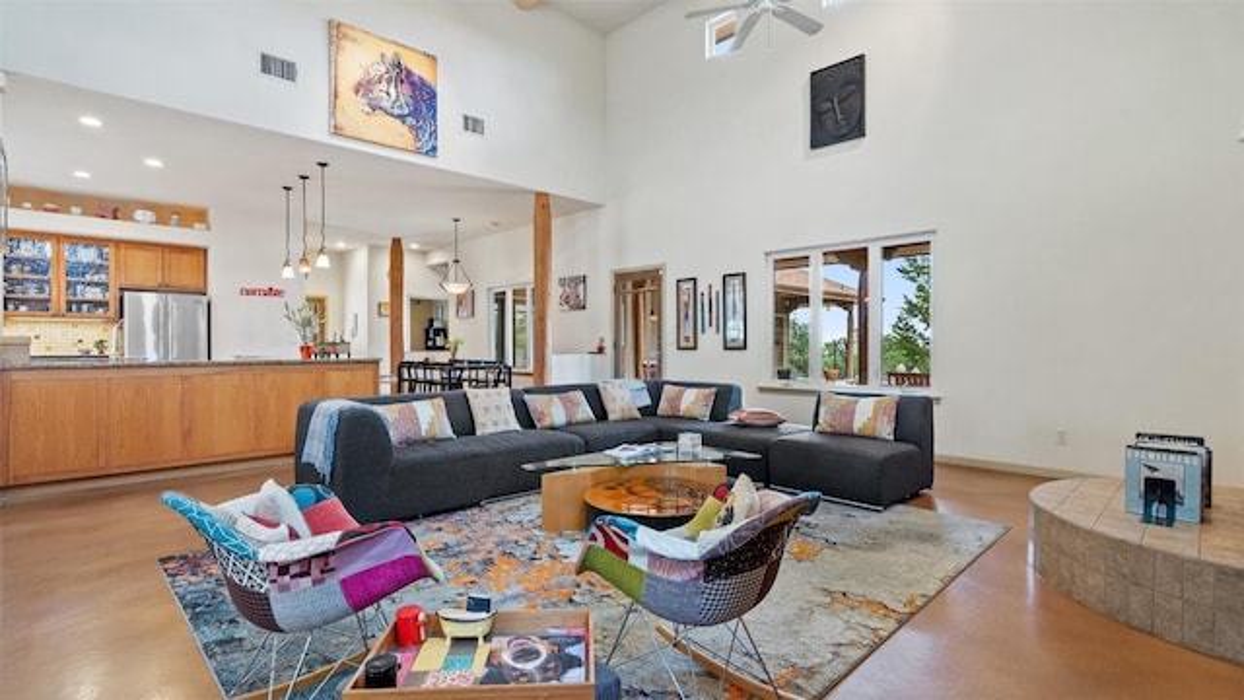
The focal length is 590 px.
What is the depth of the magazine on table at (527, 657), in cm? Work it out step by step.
Edge pixels: (487, 658), (588, 655)
Actual span ≈ 26.0 cm
Span in the image = √((588 - 487)² + (658 - 655)²) = 101 px
Distance from the camera = focal length · actual span / span in the image = 590 · 26.0 / 101 = 151.9 cm
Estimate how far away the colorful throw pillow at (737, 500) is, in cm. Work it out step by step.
Edge pixels: (746, 473), (722, 526)
Actual span ≈ 20.1 cm
Span in the image = √((746 - 722)² + (526 - 473)²) = 58 px
Distance from the camera = focal length · actual span / span in the image = 590 · 20.1 / 58 = 204.5 cm
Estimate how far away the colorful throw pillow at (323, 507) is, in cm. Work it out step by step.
Edge pixels: (287, 488), (359, 526)
Actual span ≈ 31.7 cm
Span in the image = √((359 - 287)² + (526 - 488)²) = 81 px
Distance from the camera = focal length · actual span / span in the image = 590 · 31.7 / 81 = 230.9 cm
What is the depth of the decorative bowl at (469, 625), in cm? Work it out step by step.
Edge pixels: (436, 616), (494, 616)
Actual span ≈ 15.9 cm
Span in the image = 494 - 436 = 58 px
Distance from the camera = focal length · actual span / span in the image = 590 · 15.9 / 58 = 161.7 cm
